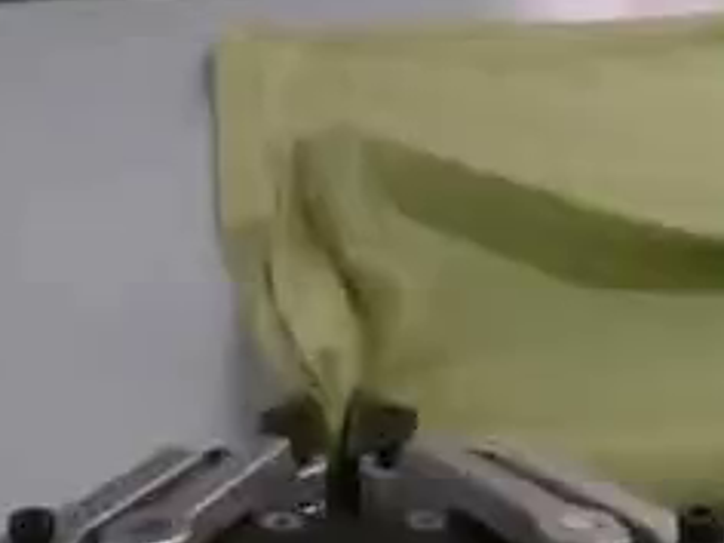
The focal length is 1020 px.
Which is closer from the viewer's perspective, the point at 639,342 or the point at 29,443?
the point at 29,443

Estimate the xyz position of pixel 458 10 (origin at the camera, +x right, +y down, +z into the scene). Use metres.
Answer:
(0.044, -0.121, 0.465)

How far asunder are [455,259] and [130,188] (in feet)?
0.360

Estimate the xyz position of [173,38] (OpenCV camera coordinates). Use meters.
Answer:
(-0.085, -0.104, 0.439)

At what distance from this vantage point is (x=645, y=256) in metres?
0.284

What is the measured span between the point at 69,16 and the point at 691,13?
0.288 m

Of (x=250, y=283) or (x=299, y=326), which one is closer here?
(x=299, y=326)

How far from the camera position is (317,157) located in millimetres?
307

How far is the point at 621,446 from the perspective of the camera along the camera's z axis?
0.697ft

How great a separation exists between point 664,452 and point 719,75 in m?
0.227

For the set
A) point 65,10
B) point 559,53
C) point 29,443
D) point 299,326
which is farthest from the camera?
point 65,10

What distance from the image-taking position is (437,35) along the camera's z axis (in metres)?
0.427

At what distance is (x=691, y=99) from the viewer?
1.233ft

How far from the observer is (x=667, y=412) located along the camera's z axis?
0.734 ft

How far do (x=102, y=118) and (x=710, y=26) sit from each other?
9.98 inches

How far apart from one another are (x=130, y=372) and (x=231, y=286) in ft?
0.138

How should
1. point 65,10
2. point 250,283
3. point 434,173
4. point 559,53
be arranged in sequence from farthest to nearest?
point 65,10 → point 559,53 → point 434,173 → point 250,283

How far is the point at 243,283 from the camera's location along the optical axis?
27.3cm

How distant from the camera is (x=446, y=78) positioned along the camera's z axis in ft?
1.290

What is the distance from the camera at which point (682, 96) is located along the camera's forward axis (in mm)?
379

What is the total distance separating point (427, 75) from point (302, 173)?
0.359 ft

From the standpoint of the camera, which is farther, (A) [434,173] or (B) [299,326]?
(A) [434,173]

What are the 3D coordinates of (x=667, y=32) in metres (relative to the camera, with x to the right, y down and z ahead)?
(0.125, -0.100, 0.424)
